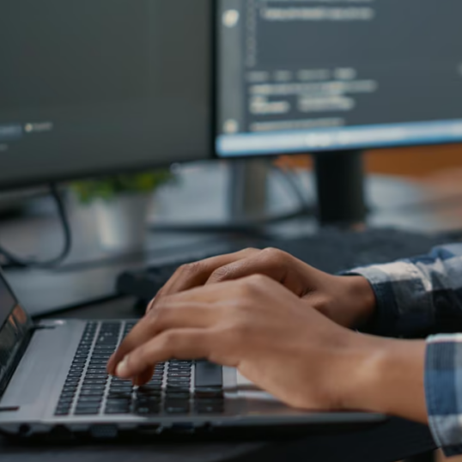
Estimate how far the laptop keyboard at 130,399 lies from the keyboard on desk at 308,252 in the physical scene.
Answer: 38.1 cm.
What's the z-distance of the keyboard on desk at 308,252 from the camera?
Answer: 132.7 cm.
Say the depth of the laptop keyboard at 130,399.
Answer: 97.0 cm.
